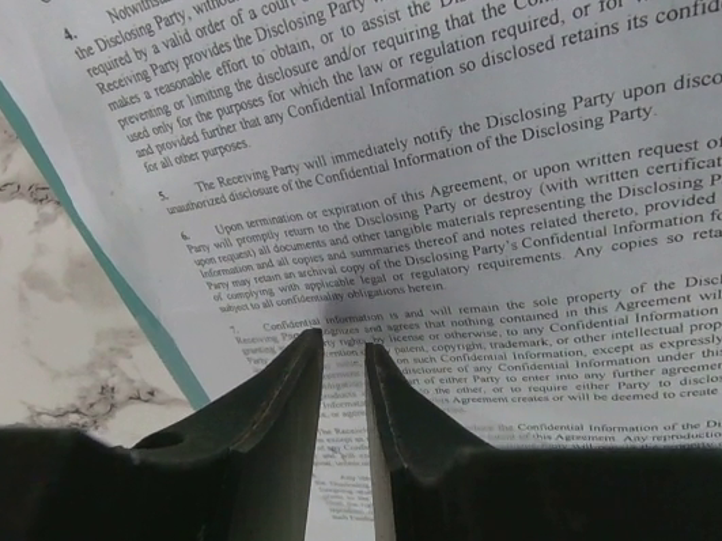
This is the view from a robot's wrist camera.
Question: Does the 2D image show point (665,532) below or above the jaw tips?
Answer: below

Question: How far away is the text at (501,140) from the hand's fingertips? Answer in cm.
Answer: 7

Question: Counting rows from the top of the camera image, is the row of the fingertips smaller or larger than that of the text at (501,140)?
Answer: larger

